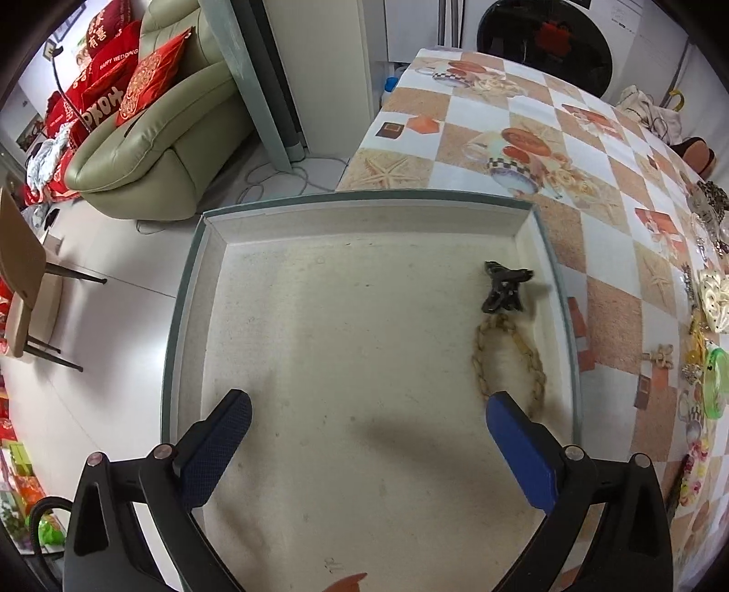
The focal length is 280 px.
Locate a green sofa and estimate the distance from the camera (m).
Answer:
(154, 150), 0.454 m

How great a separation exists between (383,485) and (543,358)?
0.112 meters

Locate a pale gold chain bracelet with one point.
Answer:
(510, 355)

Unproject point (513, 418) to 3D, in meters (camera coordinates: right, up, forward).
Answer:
(0.051, -0.038, 0.084)

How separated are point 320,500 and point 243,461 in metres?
0.049

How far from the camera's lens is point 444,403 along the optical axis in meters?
0.137

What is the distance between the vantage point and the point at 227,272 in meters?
0.174

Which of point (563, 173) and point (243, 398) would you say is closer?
point (243, 398)

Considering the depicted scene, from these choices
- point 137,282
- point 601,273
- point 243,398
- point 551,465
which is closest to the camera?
point 551,465

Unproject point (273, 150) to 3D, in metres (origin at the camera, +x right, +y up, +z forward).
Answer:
(-0.335, 0.571, 0.835)

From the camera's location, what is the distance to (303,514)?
0.120 m

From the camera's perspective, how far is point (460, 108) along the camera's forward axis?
22.2cm

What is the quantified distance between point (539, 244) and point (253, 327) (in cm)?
17.6

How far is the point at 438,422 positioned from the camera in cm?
13.4

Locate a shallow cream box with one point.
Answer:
(214, 291)

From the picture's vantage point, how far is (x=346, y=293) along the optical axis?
0.161 meters

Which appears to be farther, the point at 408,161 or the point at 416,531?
the point at 408,161

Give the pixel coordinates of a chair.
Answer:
(23, 282)

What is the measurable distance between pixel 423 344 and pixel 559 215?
0.157 m

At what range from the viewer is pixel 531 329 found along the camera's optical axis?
146 mm

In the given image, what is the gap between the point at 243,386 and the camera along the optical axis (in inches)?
5.80
